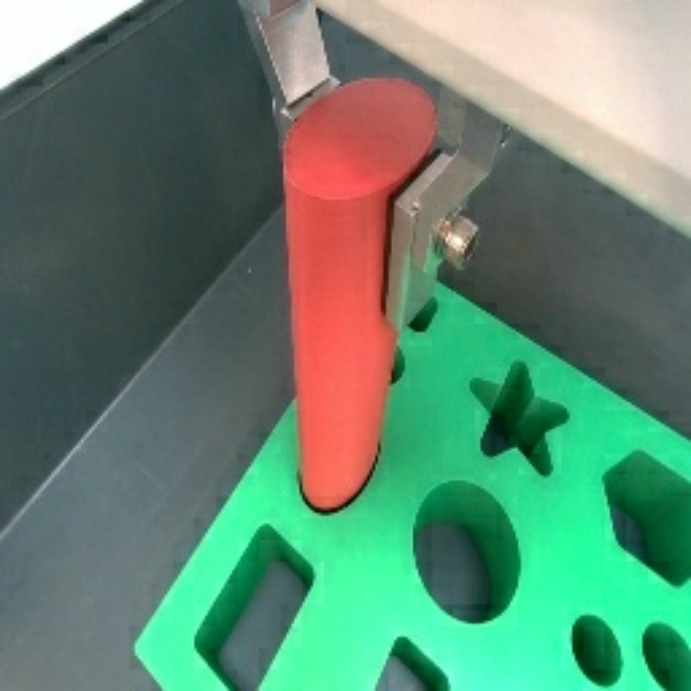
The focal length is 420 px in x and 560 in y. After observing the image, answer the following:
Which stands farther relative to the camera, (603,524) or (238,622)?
(238,622)

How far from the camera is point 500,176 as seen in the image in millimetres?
309

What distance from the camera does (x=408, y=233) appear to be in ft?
0.34

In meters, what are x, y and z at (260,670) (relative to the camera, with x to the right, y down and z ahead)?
(-0.042, 0.132, 0.225)

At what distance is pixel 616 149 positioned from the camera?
0.219 feet

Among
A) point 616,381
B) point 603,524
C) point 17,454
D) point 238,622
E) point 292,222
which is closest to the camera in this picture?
point 292,222

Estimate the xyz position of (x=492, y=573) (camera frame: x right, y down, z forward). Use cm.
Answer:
(8.9, 9.9, 24.1)

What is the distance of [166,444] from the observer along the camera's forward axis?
0.29 metres

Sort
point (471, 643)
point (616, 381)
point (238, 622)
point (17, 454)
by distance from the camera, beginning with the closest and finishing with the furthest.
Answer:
point (471, 643), point (238, 622), point (17, 454), point (616, 381)

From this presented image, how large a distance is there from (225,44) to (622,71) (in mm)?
305

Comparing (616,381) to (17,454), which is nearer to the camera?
(17,454)

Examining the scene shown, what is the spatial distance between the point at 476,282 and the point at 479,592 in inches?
6.65

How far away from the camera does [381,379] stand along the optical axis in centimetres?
15.8

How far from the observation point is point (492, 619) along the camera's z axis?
0.660ft

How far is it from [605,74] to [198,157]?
29.6 centimetres

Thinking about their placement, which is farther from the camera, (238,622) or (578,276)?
(578,276)

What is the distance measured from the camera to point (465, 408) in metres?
0.24

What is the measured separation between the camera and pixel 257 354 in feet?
1.05

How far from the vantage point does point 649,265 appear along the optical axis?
0.28 m

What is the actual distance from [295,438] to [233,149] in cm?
19.5

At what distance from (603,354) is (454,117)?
0.25m

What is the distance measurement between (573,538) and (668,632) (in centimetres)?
4.7

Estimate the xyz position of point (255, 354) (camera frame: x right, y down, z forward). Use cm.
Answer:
(-6.3, 0.6, 32.1)
